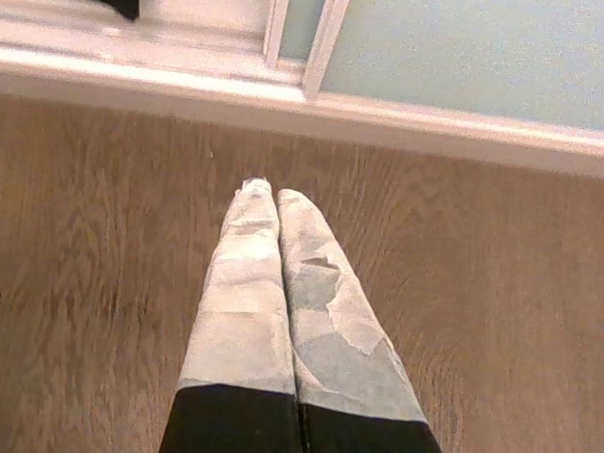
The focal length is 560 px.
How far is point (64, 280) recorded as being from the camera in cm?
67.5

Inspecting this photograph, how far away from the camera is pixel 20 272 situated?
0.667 metres

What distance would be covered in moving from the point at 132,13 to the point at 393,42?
0.311 metres

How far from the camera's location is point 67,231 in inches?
27.37

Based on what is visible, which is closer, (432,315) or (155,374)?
(155,374)

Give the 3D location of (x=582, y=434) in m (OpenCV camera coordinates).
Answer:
(0.349, 0.263, 0.742)

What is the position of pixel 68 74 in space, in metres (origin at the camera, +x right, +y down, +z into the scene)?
(-0.310, -0.203, 0.698)

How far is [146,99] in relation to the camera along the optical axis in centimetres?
74.1

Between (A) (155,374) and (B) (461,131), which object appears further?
(B) (461,131)

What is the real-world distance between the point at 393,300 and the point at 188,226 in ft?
0.947

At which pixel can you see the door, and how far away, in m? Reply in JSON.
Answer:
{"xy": [529, 15], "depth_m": 0.571}

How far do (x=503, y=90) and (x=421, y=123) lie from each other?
10.7 cm

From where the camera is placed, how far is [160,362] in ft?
2.192

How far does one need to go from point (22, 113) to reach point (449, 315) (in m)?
0.650

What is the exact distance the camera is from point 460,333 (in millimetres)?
755

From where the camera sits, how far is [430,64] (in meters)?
0.652

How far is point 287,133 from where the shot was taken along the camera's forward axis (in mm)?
798

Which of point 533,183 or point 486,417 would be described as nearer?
point 486,417
